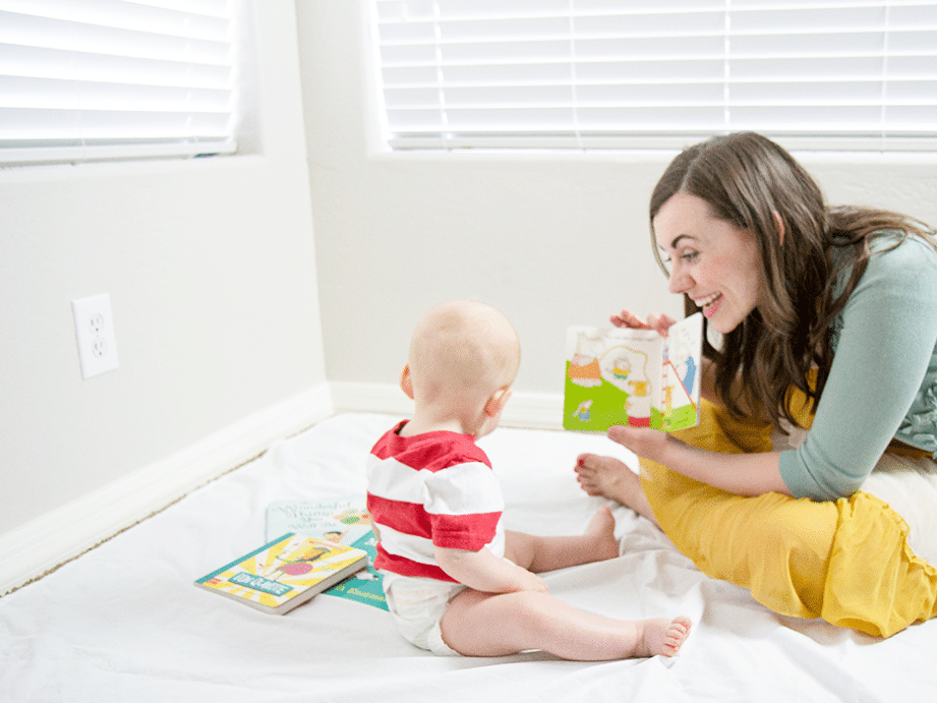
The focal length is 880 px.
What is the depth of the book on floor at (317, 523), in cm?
152.4
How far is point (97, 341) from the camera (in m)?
1.530
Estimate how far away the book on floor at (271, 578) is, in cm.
133.2
